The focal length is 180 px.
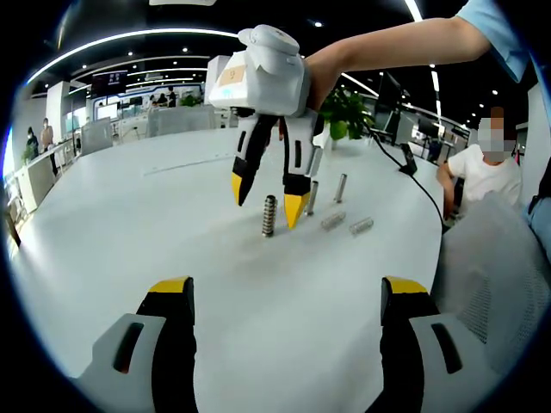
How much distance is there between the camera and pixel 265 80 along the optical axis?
4.05 inches

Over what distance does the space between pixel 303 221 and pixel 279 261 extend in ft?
0.315

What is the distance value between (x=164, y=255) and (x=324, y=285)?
0.197 m

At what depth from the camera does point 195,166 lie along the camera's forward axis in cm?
44.9

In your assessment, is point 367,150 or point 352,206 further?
point 367,150

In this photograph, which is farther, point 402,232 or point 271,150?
point 271,150

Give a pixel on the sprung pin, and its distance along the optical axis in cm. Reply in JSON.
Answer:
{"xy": [269, 215], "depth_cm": 23.2}

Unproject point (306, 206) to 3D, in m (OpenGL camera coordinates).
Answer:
(0.038, -0.009, -0.303)

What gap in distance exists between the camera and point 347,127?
26.67 inches

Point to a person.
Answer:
[482, 171]

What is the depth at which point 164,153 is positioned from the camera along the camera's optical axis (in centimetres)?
53.4

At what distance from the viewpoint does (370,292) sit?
175 millimetres

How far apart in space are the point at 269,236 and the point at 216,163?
1.050ft

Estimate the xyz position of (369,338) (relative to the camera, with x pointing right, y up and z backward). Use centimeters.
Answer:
(8.3, -13.2, -12.4)

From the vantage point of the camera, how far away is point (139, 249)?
182 mm

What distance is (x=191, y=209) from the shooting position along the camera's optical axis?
10.92 inches

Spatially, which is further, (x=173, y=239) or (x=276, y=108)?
(x=173, y=239)

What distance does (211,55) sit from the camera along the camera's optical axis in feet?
13.514

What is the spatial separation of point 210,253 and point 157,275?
0.074 meters
